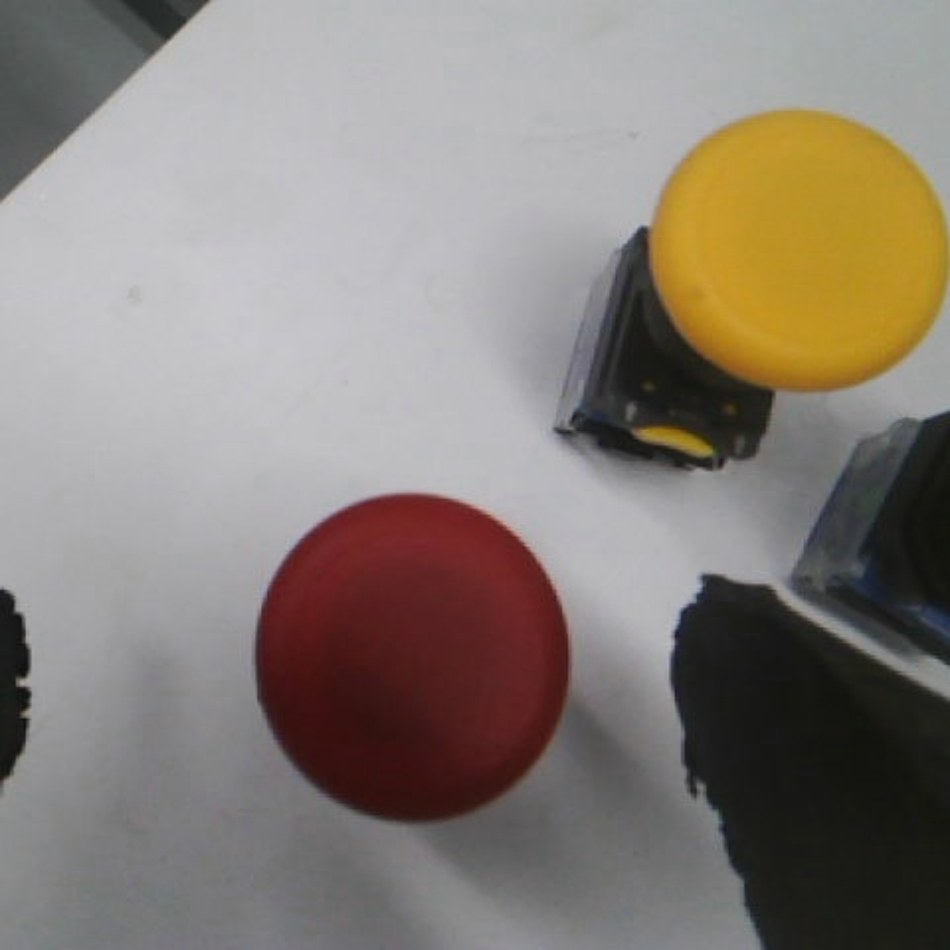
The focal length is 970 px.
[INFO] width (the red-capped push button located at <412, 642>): 38 mm
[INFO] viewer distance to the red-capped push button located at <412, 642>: 117 mm
